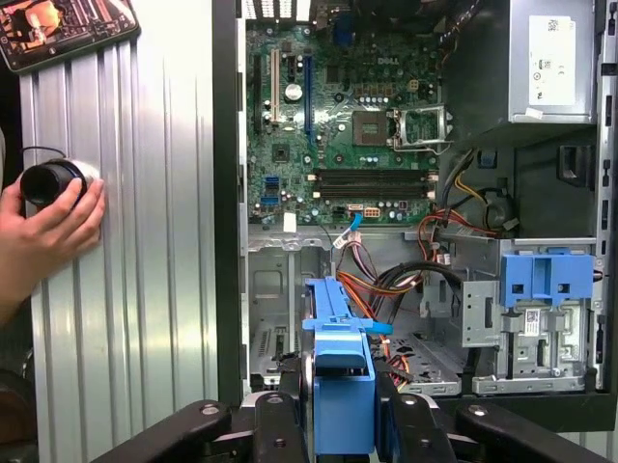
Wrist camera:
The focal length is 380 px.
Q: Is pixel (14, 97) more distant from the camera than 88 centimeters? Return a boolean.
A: False
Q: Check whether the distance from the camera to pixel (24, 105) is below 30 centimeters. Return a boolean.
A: False
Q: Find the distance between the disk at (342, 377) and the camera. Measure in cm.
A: 12.9 centimeters.
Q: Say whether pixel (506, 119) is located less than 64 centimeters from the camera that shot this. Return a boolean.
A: True
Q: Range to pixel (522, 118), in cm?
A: 33.9 centimeters.
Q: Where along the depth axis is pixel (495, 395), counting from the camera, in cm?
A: 34.8 centimeters.
